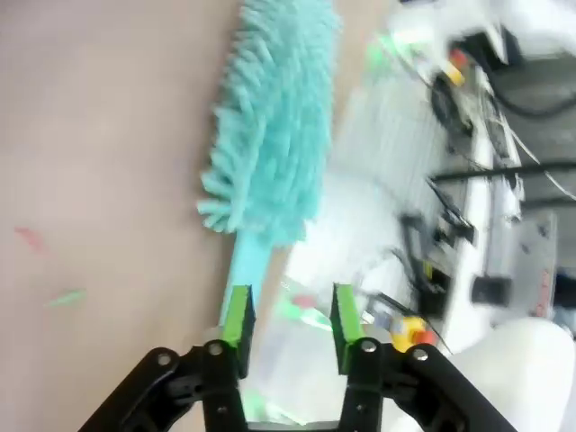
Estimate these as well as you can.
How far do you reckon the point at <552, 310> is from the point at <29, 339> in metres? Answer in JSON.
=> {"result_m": 1.794}
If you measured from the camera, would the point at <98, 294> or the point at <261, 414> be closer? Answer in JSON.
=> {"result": "point at <98, 294>"}
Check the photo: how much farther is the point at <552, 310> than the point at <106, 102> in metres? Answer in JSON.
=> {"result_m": 0.953}
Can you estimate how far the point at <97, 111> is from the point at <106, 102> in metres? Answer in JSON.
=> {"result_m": 0.010}
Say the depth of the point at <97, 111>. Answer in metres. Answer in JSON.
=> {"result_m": 0.205}
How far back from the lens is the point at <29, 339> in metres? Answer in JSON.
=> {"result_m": 0.170}
